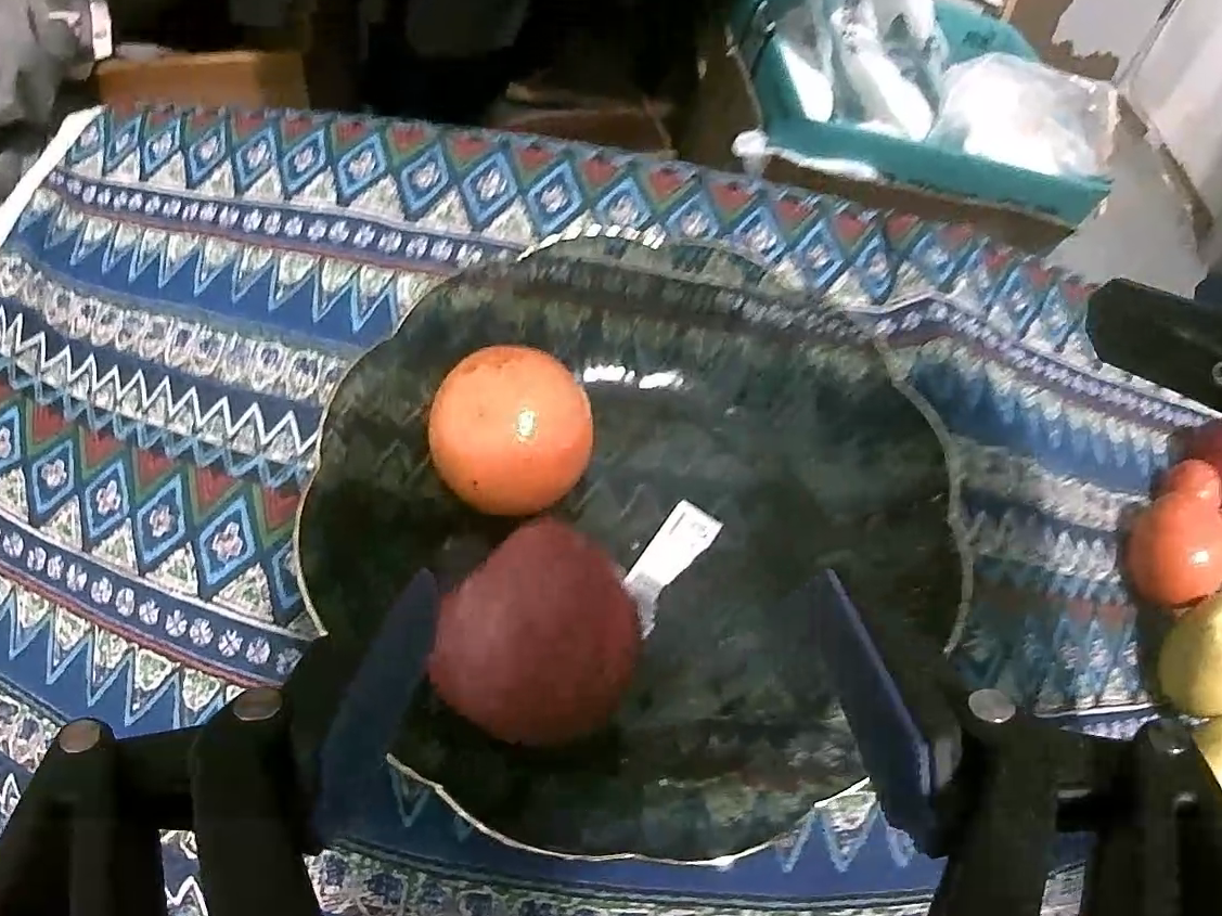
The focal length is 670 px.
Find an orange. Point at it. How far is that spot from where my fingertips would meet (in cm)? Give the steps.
Where the fingertips would meet: pixel (620, 570), depth ≈ 13.1 cm
Orange: pixel (507, 421), depth ≈ 23.4 cm
Ahead = object depth - fingertip depth = 23.4 - 13.1 = 10.3 cm
Right of the fingertips ≈ -4.0 cm
Down from the fingertips ≈ -2.6 cm
Straight-line distance = √(ahead² + right² + down²) = √(10.3² + (-4.0)² + (-2.6)²) = 11.4 cm
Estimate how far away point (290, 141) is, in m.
0.324
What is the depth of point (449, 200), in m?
0.326
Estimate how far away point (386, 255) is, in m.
0.314
